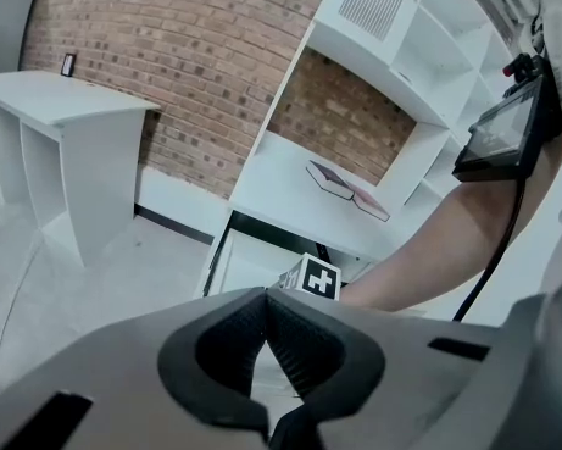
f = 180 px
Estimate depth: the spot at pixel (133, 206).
96.6 cm.

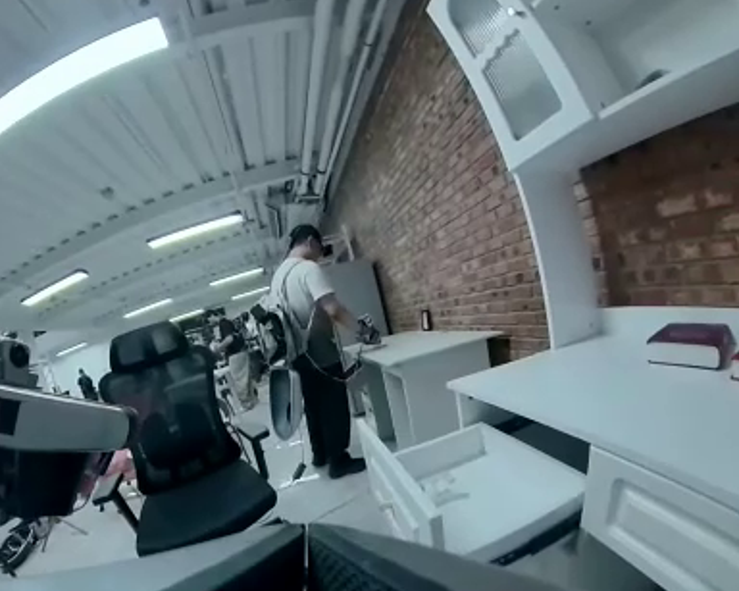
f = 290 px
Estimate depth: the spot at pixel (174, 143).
238.0 cm.

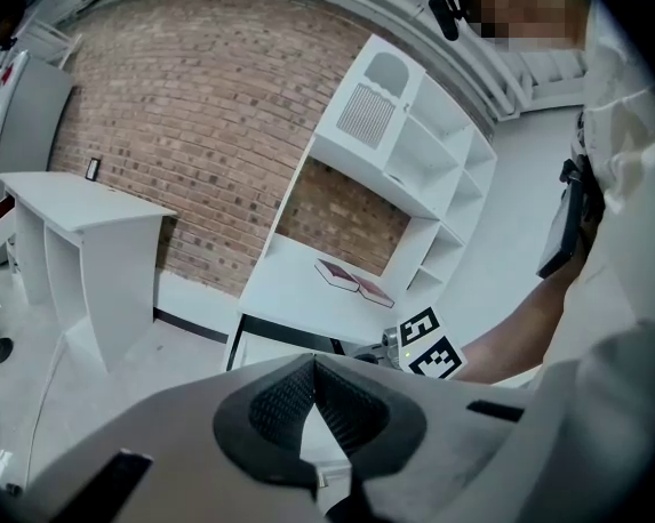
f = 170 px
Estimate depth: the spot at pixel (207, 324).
97.7 cm.

